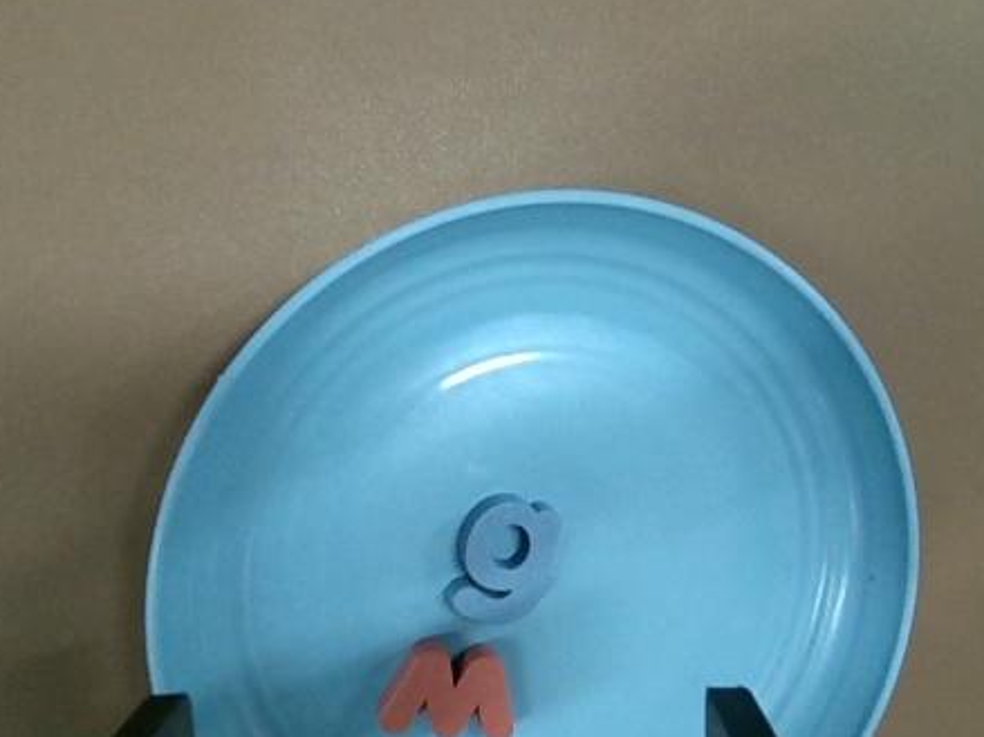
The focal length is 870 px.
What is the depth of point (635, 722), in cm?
24.3
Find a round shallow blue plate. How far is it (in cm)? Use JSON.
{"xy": [606, 359], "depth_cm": 23.1}
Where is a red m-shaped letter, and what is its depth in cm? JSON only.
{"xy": [471, 686], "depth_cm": 22.4}
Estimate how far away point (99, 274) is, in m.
0.203
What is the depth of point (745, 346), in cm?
23.5
